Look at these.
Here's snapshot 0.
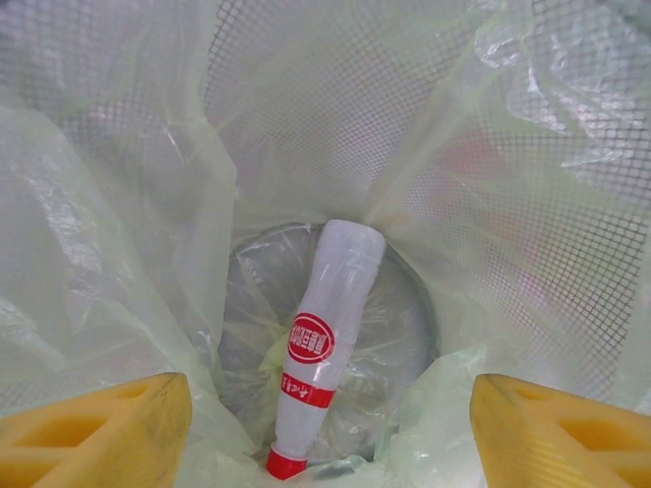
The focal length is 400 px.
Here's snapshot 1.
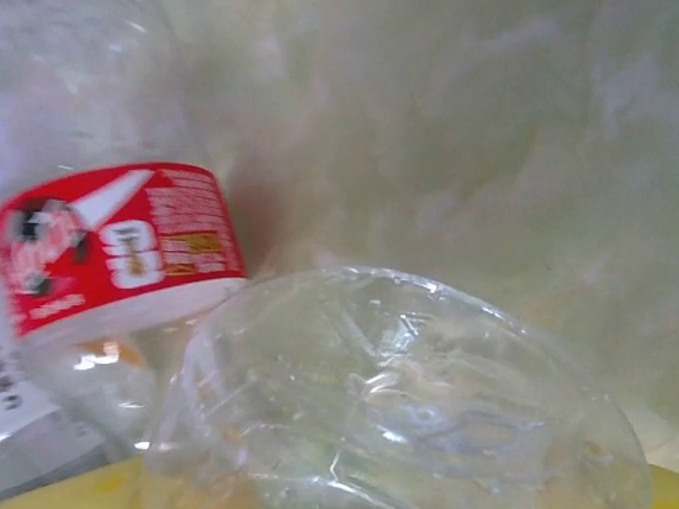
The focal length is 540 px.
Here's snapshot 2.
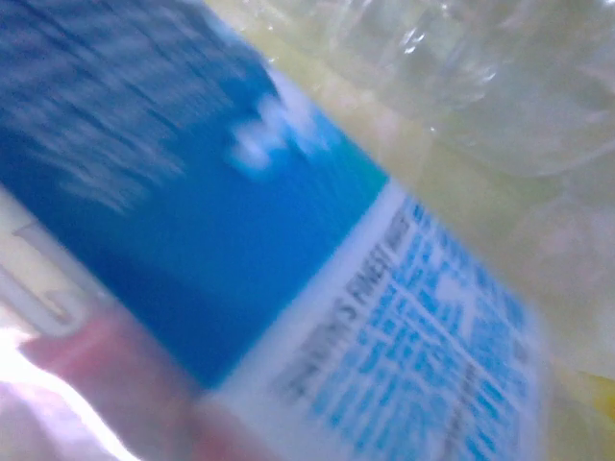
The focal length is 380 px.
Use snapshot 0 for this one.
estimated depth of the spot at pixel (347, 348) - 31 cm.
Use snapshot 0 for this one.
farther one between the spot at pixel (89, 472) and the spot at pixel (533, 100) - The spot at pixel (533, 100).
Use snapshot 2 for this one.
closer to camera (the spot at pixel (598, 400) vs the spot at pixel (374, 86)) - The spot at pixel (598, 400).
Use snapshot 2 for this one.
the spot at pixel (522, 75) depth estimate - 10 cm.
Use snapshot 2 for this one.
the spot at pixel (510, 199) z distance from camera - 11 cm.
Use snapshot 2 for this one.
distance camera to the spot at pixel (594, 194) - 11 cm.
